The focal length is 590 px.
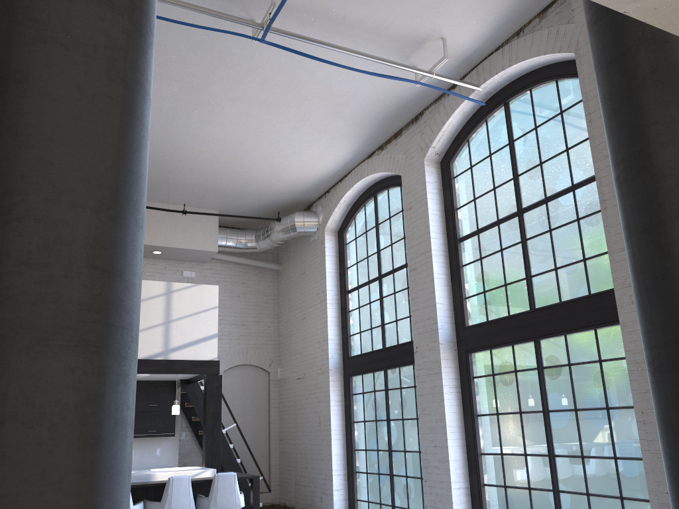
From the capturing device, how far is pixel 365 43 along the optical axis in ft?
21.0

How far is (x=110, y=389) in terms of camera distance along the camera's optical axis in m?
1.57

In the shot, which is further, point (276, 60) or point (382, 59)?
point (276, 60)

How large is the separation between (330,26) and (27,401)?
18.0 feet

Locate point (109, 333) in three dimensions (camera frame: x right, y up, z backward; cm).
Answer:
(-62, -19, -160)

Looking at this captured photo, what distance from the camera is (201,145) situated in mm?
8524

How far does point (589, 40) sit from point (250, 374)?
9140mm

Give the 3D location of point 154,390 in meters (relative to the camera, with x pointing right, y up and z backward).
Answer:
(-3.09, -2.11, -9.79)

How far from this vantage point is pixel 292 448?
10649mm

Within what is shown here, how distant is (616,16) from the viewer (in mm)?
3441

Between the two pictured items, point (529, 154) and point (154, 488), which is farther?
point (154, 488)

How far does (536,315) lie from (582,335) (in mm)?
565

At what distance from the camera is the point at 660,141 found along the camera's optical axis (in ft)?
10.4

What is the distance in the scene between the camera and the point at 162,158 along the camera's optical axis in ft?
29.1

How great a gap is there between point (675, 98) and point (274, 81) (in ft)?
15.8

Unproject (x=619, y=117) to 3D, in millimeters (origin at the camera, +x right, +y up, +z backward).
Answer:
(1598, 833, -3354)

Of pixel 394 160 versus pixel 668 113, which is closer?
pixel 668 113

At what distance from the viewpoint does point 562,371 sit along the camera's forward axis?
18.8 ft

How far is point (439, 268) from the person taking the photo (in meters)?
7.31

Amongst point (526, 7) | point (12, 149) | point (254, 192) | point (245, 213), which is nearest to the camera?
point (12, 149)

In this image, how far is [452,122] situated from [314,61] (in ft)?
6.16

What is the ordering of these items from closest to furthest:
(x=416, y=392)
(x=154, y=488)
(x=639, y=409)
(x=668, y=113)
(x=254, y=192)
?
(x=668, y=113)
(x=639, y=409)
(x=154, y=488)
(x=416, y=392)
(x=254, y=192)

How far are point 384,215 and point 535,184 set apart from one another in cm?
312
